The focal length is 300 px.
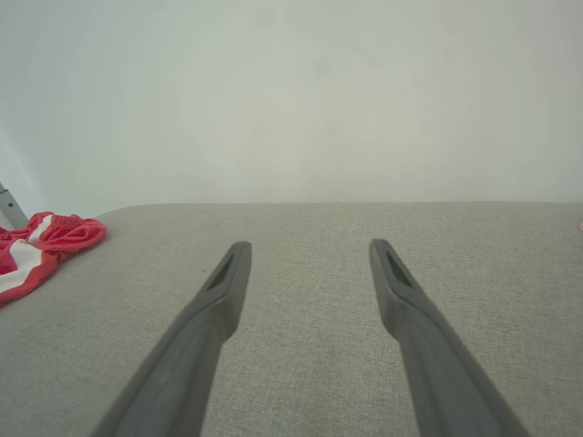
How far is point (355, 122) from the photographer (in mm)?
525

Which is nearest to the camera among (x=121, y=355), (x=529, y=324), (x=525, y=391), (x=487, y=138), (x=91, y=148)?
(x=525, y=391)

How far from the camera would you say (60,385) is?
0.23 m

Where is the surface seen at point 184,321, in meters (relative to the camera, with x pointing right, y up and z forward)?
(-0.027, -0.026, 0.077)

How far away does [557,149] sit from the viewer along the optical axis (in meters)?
0.41

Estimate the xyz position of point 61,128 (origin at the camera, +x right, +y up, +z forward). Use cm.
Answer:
(-60.2, 23.6, 84.2)

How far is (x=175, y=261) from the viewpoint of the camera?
0.35 meters

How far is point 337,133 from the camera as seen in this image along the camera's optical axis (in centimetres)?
54.7

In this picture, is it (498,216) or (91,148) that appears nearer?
(498,216)

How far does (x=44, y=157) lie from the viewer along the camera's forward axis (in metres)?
0.93

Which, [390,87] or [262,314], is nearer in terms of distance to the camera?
[262,314]

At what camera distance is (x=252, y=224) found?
401mm

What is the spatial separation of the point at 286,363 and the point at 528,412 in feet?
0.47

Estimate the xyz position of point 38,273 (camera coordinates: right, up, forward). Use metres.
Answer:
(-0.309, -0.068, 0.382)

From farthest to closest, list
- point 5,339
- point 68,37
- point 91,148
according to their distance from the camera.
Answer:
point 91,148, point 68,37, point 5,339

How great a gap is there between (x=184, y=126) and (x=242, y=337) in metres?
0.57

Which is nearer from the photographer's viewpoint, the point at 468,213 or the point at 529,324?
the point at 529,324

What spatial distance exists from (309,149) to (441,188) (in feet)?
0.83

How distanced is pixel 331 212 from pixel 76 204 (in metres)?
0.91

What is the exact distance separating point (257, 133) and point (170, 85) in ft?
0.68

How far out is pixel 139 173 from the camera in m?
0.80

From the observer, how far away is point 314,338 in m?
0.21

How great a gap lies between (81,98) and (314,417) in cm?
88.6
